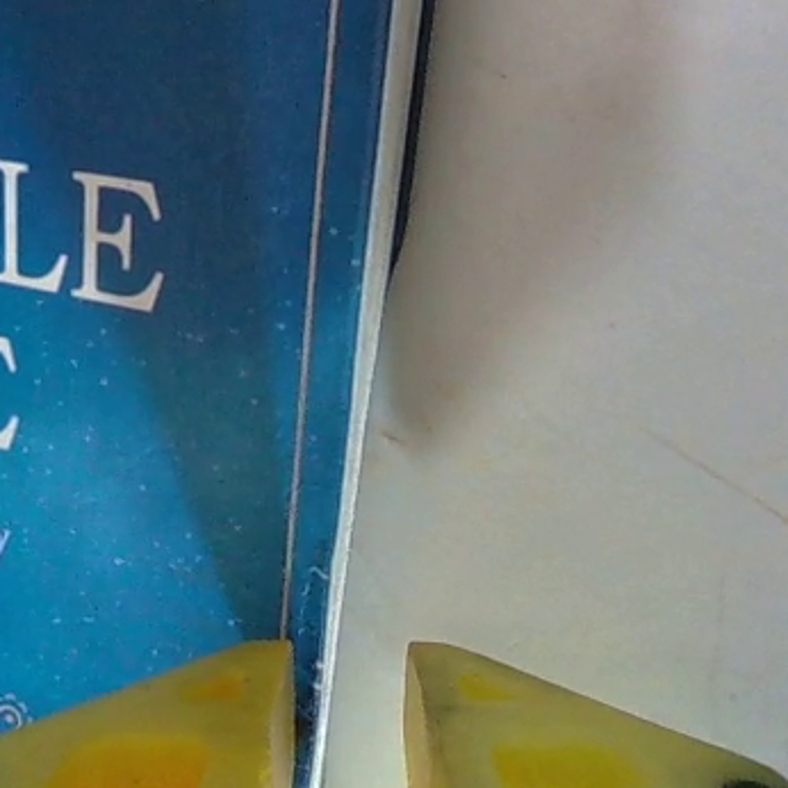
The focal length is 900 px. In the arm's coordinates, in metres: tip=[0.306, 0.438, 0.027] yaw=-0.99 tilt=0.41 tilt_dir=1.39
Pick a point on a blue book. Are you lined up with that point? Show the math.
Blue book: at (12, 115)
Spot straight below the gripper: (378, 640)
Offset right in the image ≈ -0.035 m
Offset up in the image ≈ 0.059 m
Image right, in the arm's axes = (cos(yaw), sin(yaw)) = (cos(-0.99), sin(-0.99)) = (0.549, -0.836)
Image up, in the arm's axes = (-sin(yaw), cos(yaw)) = (0.836, 0.549)
Move = offset right · image right + offset up · image up = -0.035 · (0.549, -0.836) + 0.059 · (0.836, 0.549) = (0.030, 0.062) m
New position = tip + move = (0.306, 0.438) + (0.030, 0.062) = (0.336, 0.500) m
Distance to move = √(0.030² + 0.062²) = 0.069 m
Lined up (within 0.02 m)? 0.069 ≥ 0.02, so no
